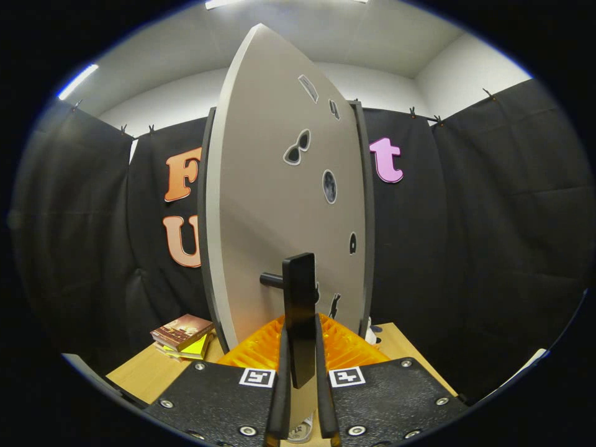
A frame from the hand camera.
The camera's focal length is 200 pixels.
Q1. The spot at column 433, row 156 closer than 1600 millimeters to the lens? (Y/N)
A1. Y

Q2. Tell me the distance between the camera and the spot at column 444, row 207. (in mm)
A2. 867 millimeters

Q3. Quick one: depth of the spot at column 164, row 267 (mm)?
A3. 862 millimeters

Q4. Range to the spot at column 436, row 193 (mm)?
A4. 875 millimeters

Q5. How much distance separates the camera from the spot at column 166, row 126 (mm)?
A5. 913 millimeters

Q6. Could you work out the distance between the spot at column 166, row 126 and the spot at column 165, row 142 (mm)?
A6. 155 millimeters

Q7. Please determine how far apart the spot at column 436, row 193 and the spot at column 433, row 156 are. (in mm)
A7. 239 millimeters

